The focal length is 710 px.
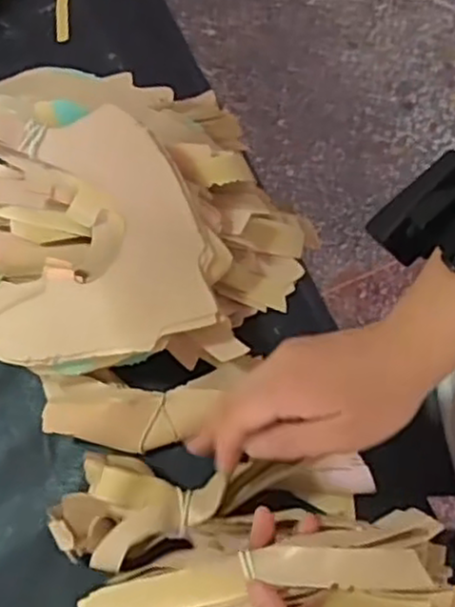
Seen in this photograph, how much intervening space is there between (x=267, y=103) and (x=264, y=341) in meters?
1.05

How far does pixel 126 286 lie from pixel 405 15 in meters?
1.32

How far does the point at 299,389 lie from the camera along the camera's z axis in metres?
0.39

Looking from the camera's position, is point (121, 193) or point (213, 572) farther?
point (121, 193)

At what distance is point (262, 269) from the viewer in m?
0.52

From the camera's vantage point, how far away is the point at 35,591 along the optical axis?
0.45 m

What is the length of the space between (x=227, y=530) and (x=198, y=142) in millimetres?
257

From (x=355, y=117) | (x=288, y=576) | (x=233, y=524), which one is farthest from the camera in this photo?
(x=355, y=117)

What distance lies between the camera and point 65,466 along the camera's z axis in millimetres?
475

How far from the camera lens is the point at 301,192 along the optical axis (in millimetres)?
1396

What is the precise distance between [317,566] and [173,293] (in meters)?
0.18

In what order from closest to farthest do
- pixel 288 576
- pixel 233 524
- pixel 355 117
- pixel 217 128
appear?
pixel 288 576
pixel 233 524
pixel 217 128
pixel 355 117

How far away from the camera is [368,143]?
144.1 cm

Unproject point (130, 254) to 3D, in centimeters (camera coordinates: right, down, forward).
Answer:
(-6.4, -3.2, 45.9)

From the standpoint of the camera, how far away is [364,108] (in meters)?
1.47

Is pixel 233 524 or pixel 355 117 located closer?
pixel 233 524

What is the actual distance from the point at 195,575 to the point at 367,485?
0.460 ft

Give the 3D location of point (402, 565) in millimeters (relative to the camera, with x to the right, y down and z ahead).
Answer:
(87, 131, 378)

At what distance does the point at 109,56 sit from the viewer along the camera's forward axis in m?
0.59

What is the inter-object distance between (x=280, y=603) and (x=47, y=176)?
0.29m

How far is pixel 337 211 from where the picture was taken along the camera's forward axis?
1.38 metres

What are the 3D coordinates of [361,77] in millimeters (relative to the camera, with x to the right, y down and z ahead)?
(282, -480, 1493)

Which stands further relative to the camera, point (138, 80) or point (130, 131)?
point (138, 80)
